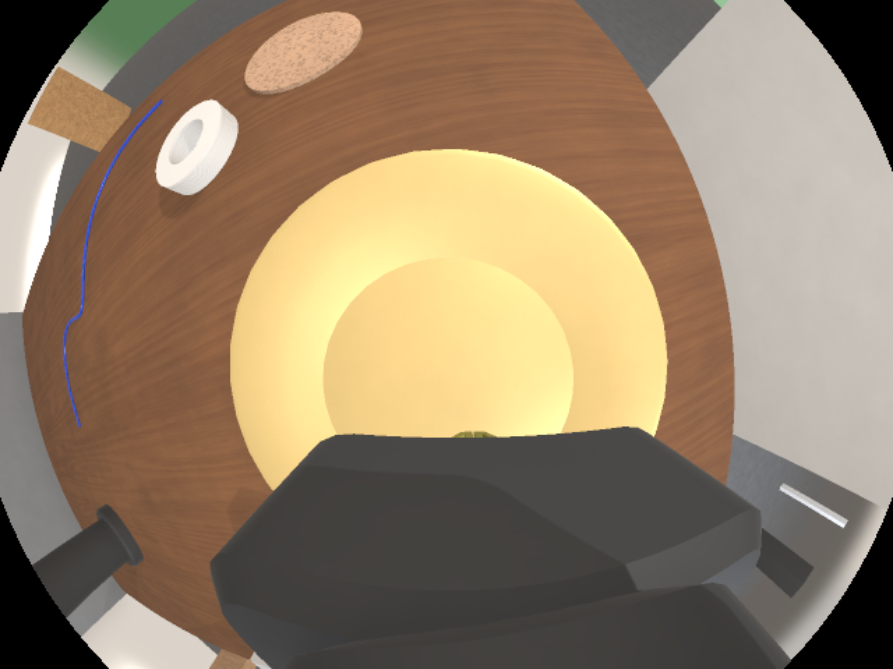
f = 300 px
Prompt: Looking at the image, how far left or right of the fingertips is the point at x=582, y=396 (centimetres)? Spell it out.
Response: Right by five centimetres.

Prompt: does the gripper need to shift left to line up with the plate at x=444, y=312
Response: Yes.

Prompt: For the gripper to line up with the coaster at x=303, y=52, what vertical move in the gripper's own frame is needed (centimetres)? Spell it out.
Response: Up by twenty-two centimetres.

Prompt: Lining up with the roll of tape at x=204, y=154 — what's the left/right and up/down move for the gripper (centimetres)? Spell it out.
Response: Left by fourteen centimetres, up by fourteen centimetres.

